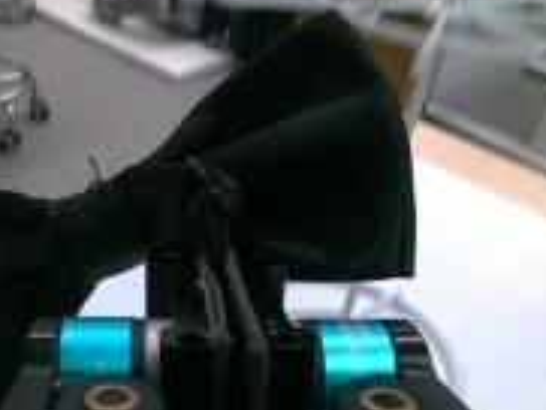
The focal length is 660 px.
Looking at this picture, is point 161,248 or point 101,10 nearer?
point 161,248

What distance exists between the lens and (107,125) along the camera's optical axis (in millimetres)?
1912

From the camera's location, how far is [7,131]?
1.690 metres

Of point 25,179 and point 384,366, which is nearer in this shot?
point 384,366

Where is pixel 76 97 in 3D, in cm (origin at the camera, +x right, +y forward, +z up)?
(-61.5, 202.2, 33.9)

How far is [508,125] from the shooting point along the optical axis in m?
2.403

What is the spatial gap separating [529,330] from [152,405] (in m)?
0.419

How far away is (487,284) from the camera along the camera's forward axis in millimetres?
479

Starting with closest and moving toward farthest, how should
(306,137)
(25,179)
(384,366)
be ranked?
(384,366) < (306,137) < (25,179)

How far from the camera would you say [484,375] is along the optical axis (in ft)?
1.322

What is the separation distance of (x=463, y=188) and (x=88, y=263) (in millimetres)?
508

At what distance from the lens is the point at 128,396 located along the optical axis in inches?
2.76

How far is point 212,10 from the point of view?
243.5cm

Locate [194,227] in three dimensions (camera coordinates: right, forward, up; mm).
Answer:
(-13, 106, -4)

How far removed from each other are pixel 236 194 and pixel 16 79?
1861mm

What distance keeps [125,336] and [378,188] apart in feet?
0.152

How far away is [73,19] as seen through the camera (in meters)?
2.490
